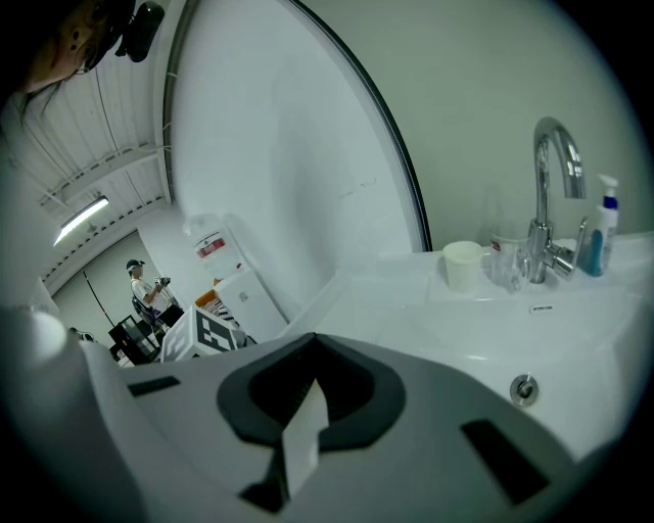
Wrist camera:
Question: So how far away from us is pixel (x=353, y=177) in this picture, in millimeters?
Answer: Close to 349 millimeters.

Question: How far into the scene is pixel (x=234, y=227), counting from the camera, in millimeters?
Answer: That's 914 millimeters.

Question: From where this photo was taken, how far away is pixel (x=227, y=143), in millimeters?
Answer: Depth: 545 millimeters.

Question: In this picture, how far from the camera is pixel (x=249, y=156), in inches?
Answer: 20.1 inches or so.

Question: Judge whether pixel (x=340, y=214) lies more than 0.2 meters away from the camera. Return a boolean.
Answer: True

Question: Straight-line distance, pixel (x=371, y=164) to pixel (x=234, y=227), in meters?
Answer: 0.919 meters or so.

